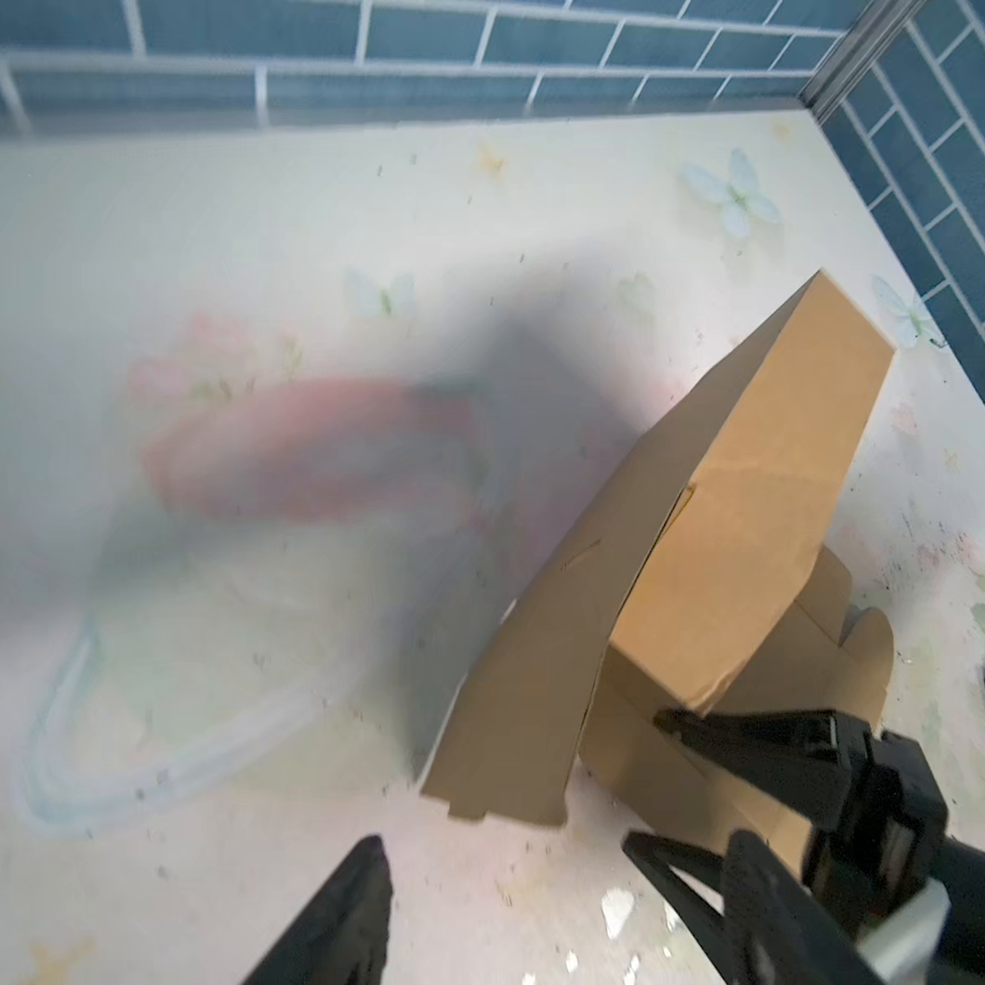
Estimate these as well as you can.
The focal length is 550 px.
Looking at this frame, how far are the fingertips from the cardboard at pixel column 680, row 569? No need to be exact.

Around 10 cm to the cardboard at pixel column 680, row 569.

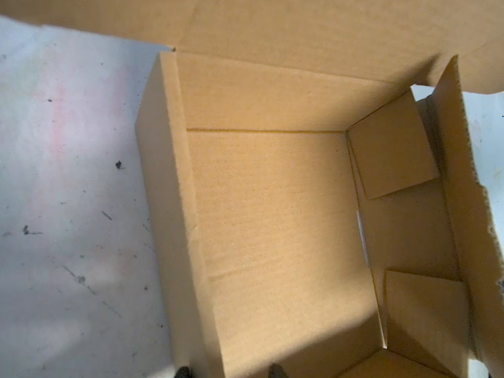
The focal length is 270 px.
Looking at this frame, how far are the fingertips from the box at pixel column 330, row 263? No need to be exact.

Around 11 cm to the box at pixel column 330, row 263.

